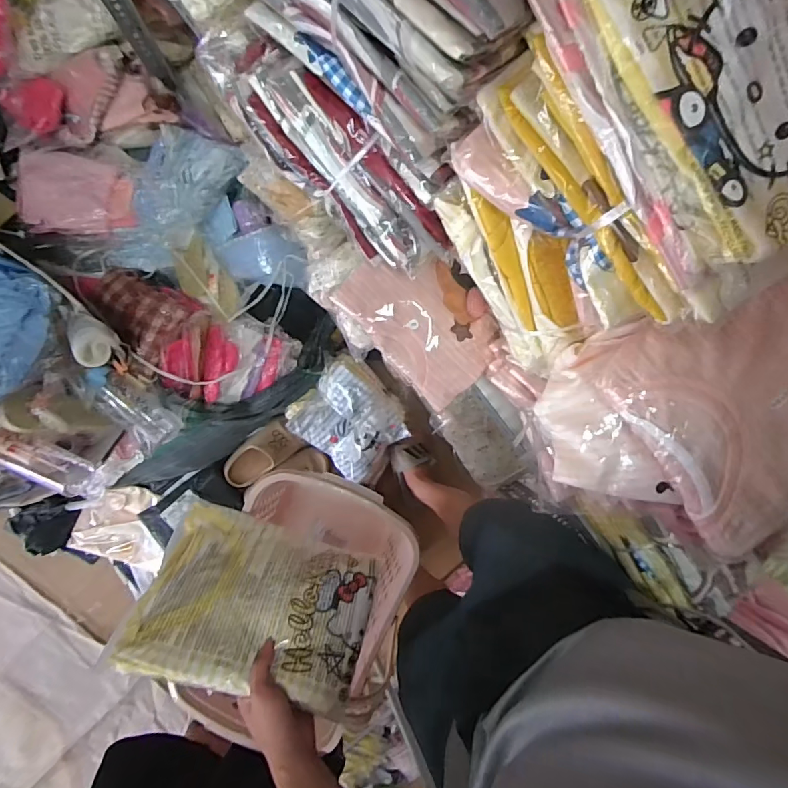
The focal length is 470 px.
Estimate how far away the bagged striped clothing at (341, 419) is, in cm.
122.6
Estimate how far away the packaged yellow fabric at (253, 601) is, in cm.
63.2
